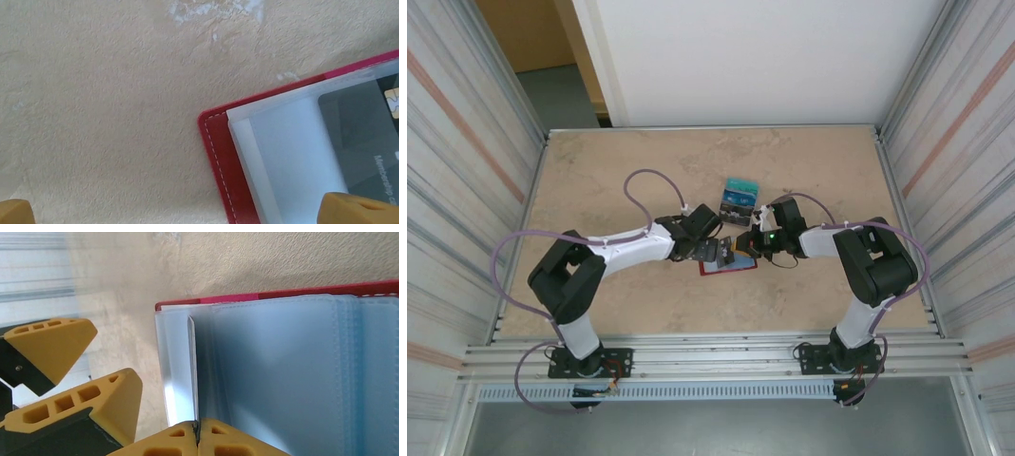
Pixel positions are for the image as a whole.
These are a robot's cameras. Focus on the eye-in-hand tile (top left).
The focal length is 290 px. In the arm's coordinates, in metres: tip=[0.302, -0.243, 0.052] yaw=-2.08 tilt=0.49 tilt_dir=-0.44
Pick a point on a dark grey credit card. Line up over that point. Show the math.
Dark grey credit card: at (365, 127)
Where the gripper would land: (175, 182)
Offset right in the image ~ 0.077 m
Offset up in the image ~ 0.026 m
Image right, in the arm's axes = (cos(yaw), sin(yaw)) = (cos(-2.08), sin(-2.08)) = (-0.487, -0.873)
Image up, in the arm's axes = (-sin(yaw), cos(yaw)) = (0.873, -0.487)
Move = offset right * image right + offset up * image up = 0.077 * (-0.487, -0.873) + 0.026 * (0.873, -0.487) = (-0.015, -0.080) m
New position = tip + move = (0.302, -0.243) + (-0.015, -0.080) = (0.287, -0.323) m
Length of the move = sqrt((-0.015)**2 + (-0.080)**2) = 0.081 m
Lined up to begin with (within 0.02 m)? 0.081 >= 0.02, so no
